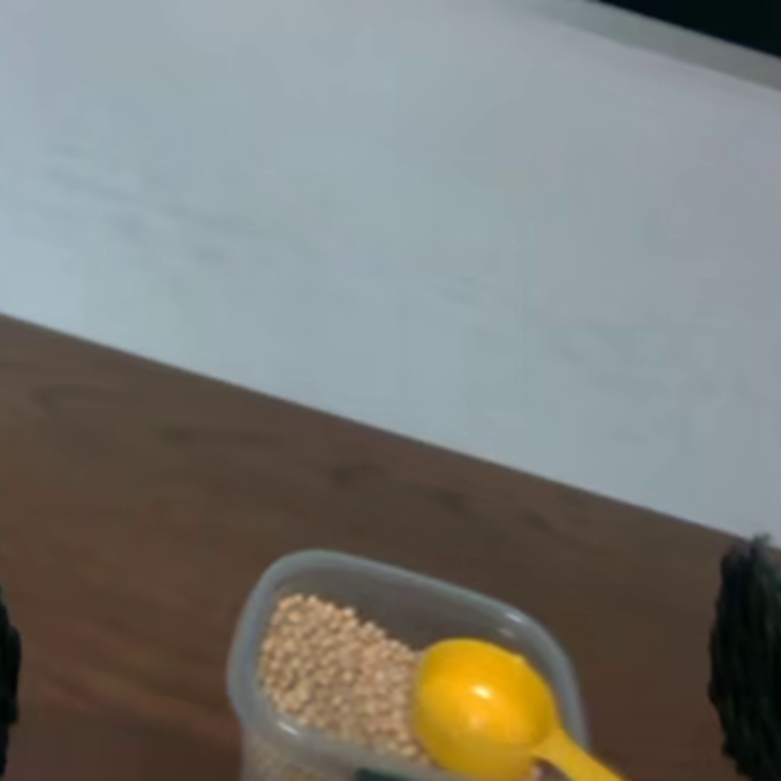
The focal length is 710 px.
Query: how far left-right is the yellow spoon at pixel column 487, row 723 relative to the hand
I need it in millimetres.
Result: 61 millimetres to the right
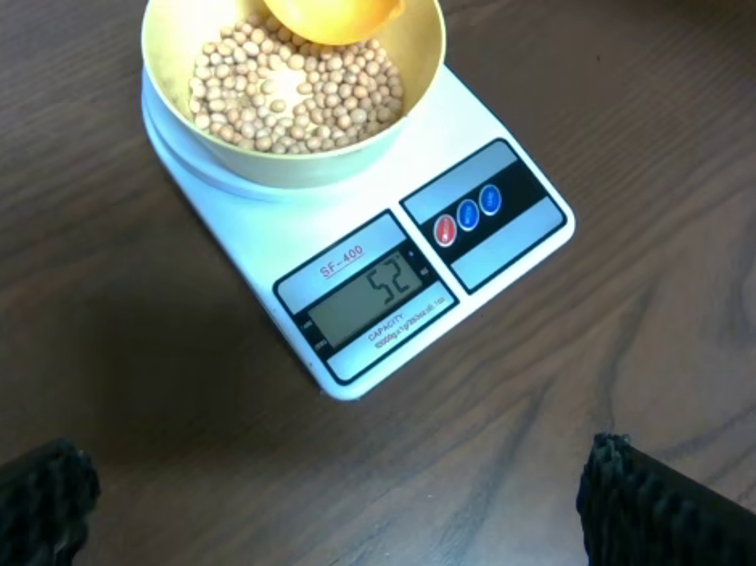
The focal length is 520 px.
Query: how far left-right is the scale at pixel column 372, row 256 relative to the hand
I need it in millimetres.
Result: 15 millimetres to the right
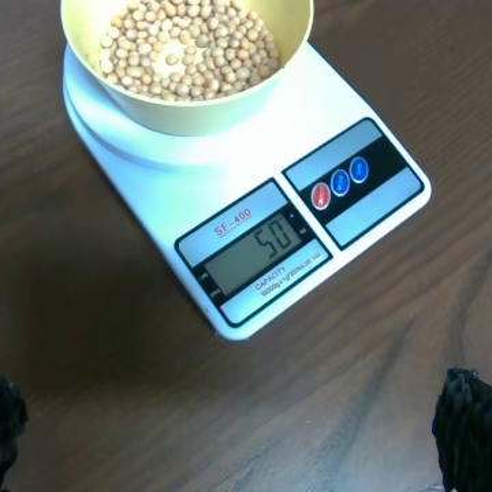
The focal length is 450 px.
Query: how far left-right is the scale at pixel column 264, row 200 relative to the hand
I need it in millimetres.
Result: 18 millimetres to the right
